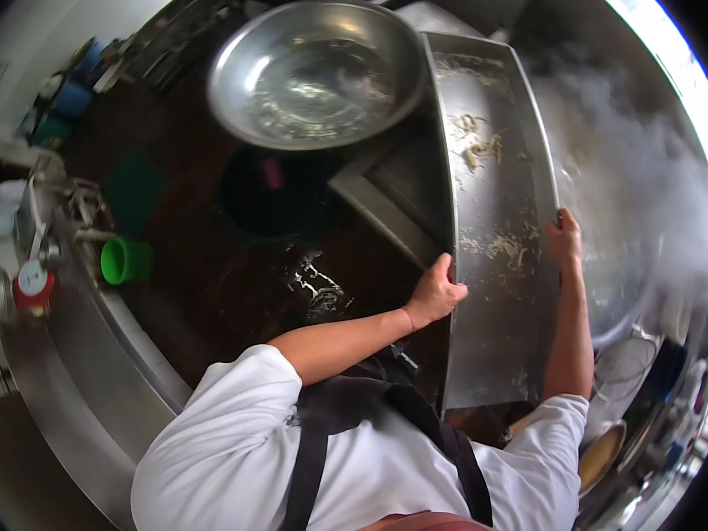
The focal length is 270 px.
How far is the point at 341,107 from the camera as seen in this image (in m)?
0.777

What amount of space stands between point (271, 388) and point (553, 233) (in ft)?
1.754

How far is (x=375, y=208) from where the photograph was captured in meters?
0.655

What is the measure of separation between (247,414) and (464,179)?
560 millimetres

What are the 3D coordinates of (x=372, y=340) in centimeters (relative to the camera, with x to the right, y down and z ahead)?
(2.9, 11.2, 39.8)

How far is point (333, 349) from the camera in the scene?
386 mm

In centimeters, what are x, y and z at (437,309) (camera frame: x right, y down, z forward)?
(13.1, 6.8, 41.2)

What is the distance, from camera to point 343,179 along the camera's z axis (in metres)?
0.659

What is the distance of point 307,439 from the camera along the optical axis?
21.3cm

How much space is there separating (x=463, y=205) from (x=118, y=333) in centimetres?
106.3

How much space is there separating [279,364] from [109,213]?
74.47 inches

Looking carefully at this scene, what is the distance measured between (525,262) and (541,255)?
0.048 metres

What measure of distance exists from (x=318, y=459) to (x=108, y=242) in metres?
1.722

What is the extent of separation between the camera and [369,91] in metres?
0.758

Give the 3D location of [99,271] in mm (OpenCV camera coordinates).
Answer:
(-1824, 37, 1328)

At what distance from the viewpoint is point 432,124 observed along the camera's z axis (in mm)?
585

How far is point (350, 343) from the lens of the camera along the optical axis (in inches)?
15.34

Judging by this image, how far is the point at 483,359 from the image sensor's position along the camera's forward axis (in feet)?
1.683
